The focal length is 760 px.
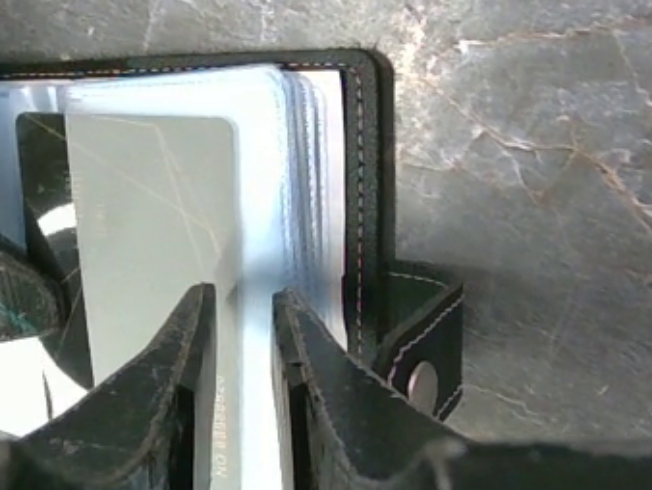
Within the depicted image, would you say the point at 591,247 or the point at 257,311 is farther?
the point at 257,311

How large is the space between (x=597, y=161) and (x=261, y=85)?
62 millimetres

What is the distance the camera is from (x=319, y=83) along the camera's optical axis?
143mm

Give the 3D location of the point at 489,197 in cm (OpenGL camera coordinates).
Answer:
(2.9, 0.9, -14.0)

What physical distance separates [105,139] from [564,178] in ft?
0.314

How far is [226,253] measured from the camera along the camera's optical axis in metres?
0.156

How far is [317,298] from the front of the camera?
0.500 feet

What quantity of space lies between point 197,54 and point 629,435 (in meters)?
0.112

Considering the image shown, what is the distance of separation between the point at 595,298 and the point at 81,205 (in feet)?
0.362

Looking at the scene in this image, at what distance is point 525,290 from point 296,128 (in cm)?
5.2

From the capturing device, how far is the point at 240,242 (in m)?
0.154

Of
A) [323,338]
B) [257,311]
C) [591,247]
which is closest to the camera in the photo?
[323,338]

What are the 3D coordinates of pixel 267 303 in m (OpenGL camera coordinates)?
(-0.012, -0.012, -0.155)

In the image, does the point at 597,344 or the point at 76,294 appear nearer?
the point at 597,344

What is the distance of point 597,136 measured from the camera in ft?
0.427

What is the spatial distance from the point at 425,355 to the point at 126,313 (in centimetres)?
7.3

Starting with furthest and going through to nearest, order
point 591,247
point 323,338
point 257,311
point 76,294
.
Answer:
point 76,294 → point 257,311 → point 591,247 → point 323,338

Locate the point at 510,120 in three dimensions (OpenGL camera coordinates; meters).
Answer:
(0.032, 0.022, -0.136)

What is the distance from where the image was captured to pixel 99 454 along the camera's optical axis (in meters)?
0.072

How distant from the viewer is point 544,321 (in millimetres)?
141

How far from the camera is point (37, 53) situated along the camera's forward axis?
18.0 centimetres

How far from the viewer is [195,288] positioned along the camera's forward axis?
0.468ft
